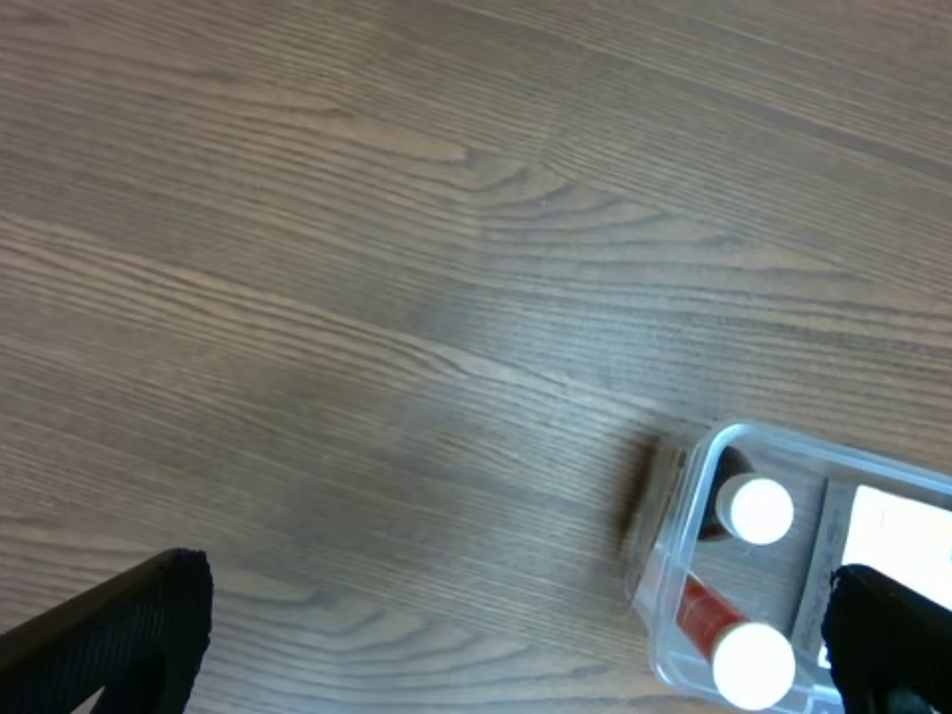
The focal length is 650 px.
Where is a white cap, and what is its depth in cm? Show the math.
Position in the image: (754, 661)
Edges: (713, 666), (794, 666)
Size in pixels = 794 − 713 = 81 px
True size ≈ 3.4 cm
Depth = focal length × true size ÷ size in pixels = 650 × 3.4 ÷ 81 = 27.3 cm
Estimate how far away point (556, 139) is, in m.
0.410
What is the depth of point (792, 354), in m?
0.419
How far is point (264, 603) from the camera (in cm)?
37.6
